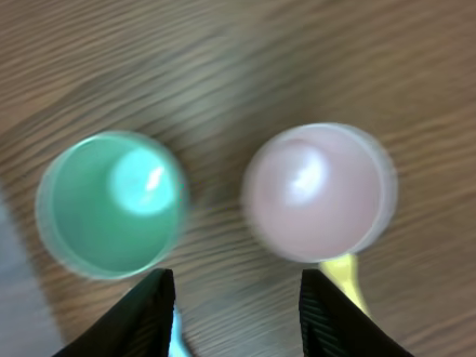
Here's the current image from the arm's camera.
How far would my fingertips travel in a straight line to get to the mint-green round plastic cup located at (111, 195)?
~188mm.

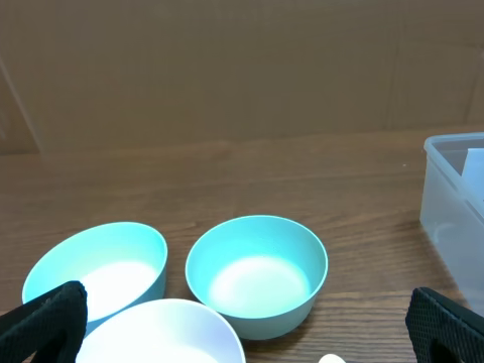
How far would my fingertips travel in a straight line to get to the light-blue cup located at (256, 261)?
~241mm.

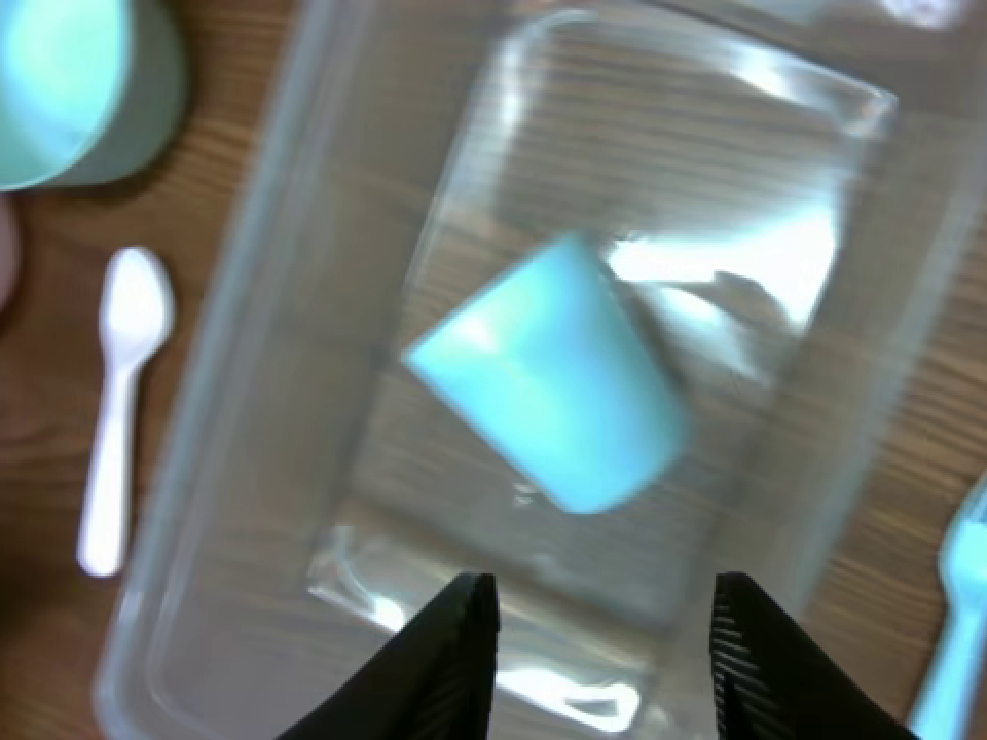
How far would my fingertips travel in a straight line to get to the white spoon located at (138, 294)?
~299mm.

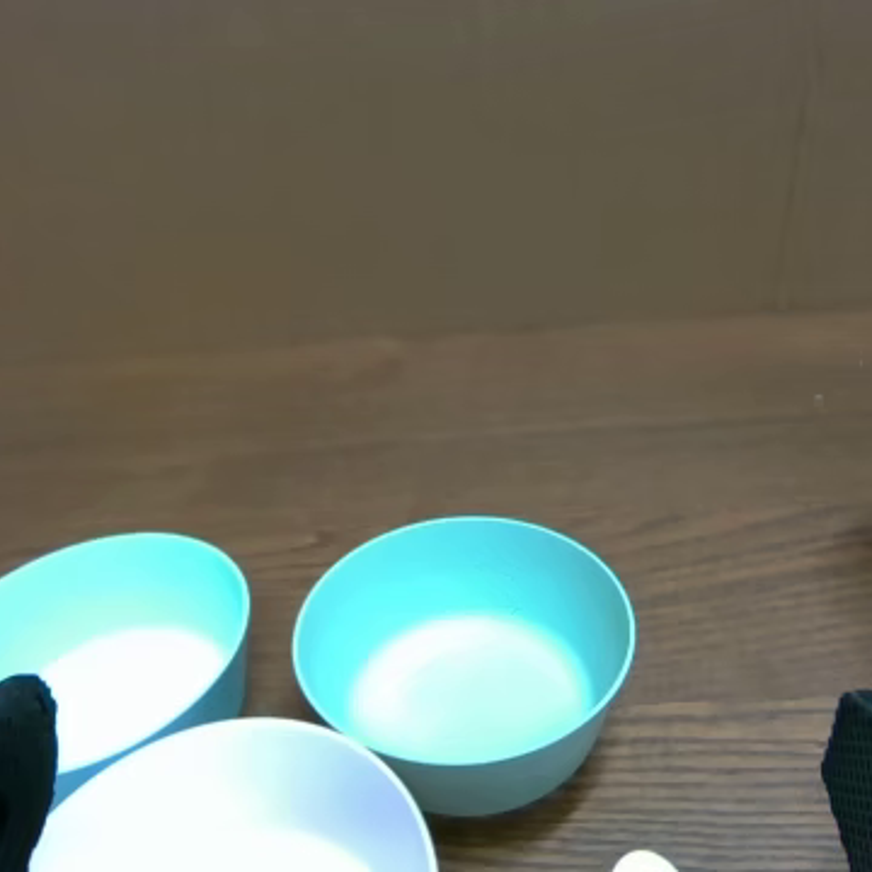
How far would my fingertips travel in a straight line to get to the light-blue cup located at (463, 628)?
~241mm.

